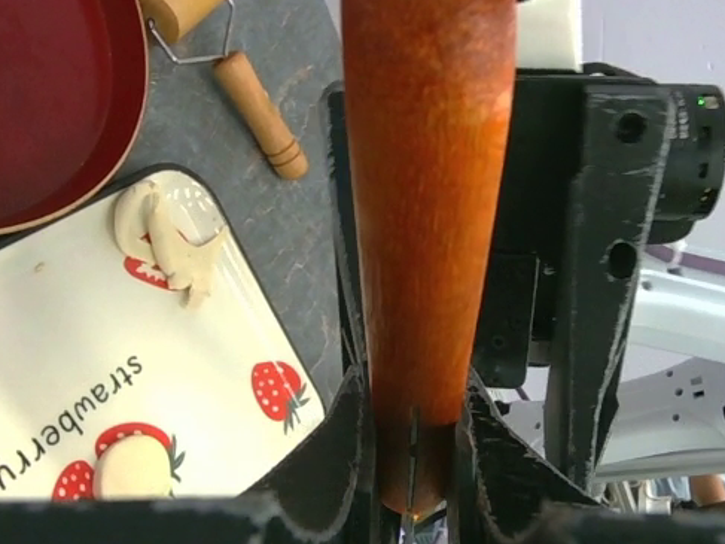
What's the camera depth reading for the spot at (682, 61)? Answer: 64.7 cm
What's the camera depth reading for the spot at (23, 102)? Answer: 39.6 cm
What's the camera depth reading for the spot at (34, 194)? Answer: 38.6 cm
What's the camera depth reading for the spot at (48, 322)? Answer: 37.9 cm
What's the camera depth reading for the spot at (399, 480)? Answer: 11.4 cm
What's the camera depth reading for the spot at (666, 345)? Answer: 33.9 cm
